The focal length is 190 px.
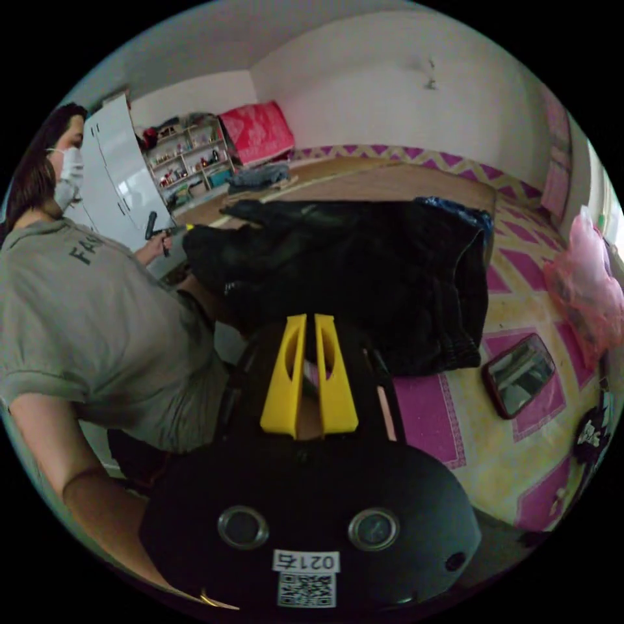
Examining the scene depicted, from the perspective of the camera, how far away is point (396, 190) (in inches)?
36.00

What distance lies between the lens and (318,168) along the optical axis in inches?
67.22

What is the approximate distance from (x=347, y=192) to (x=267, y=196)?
0.563 m

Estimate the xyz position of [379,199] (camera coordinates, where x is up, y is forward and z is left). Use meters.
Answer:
(0.620, 0.815, -0.332)

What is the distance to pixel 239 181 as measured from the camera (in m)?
1.135

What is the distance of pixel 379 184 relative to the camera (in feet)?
3.343

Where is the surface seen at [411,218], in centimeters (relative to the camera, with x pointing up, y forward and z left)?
(35.8, 54.9, -33.9)

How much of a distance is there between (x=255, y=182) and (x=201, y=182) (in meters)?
3.094

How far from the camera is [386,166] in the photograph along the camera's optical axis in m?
1.499

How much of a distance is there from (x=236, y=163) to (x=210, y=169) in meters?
0.577

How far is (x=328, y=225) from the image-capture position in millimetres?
638

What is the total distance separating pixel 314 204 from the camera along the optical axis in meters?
0.790

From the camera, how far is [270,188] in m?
1.134

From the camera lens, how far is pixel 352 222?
0.623 metres

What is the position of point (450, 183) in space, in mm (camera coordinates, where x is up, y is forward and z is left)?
(1155, 1067, -1148)

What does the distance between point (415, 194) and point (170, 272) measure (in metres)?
4.063

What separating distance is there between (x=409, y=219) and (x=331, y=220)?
0.290 meters
